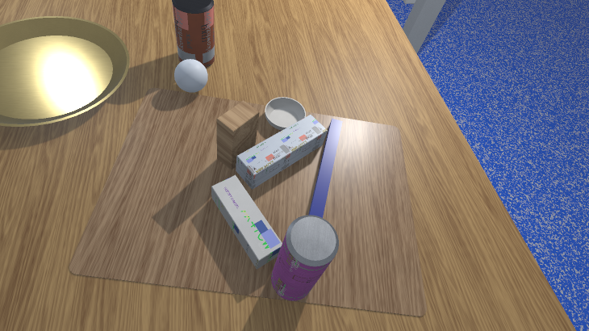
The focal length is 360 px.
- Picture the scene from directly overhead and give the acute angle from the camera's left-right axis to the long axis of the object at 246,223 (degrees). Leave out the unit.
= 54
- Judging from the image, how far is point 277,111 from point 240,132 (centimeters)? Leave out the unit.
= 14.9
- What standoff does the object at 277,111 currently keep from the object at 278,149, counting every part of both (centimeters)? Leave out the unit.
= 0.4
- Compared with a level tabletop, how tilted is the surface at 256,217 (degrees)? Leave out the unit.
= 0
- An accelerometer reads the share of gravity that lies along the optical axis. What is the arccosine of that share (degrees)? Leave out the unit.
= 36
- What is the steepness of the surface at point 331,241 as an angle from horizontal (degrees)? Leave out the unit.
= 1
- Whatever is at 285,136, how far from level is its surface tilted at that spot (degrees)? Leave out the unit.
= 0
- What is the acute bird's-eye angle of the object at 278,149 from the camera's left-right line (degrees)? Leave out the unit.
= 41
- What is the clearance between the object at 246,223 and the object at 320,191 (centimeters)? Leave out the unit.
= 3.2
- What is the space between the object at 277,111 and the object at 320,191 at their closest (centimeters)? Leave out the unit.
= 4.4
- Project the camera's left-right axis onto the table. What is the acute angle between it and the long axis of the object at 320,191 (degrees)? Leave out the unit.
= 77
